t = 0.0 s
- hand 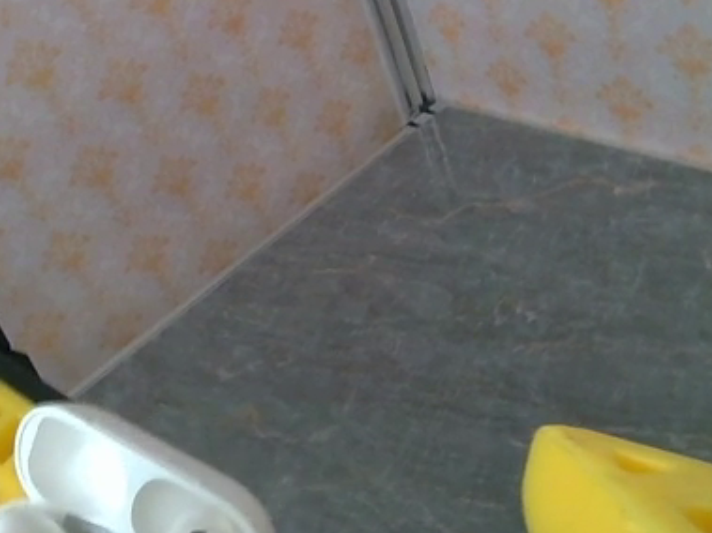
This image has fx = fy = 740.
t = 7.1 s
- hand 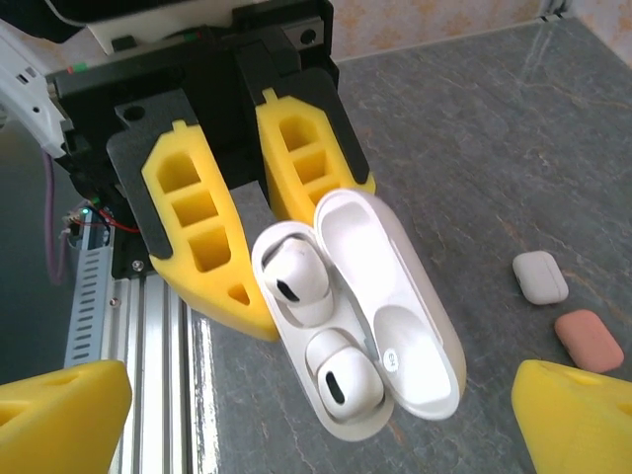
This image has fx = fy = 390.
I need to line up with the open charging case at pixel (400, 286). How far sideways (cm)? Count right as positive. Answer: +1.8
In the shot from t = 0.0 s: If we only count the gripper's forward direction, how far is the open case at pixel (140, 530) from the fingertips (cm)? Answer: 2.4
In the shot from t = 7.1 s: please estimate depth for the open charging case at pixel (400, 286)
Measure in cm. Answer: 9.0
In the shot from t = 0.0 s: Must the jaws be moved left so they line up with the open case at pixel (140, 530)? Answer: yes
